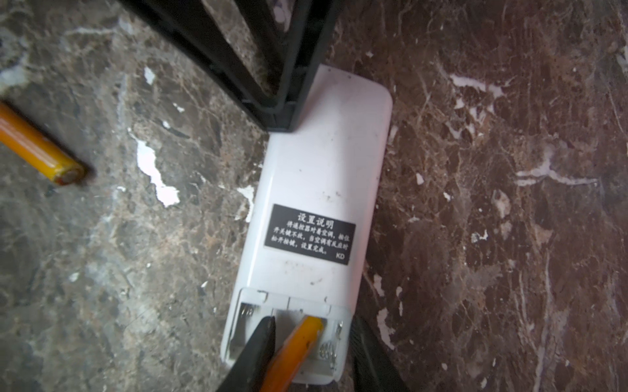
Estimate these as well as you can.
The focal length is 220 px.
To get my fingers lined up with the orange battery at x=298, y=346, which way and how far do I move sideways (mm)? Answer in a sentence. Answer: Compared with the fingertips, the orange battery at x=298, y=346 sits off to the side by 4 mm left.
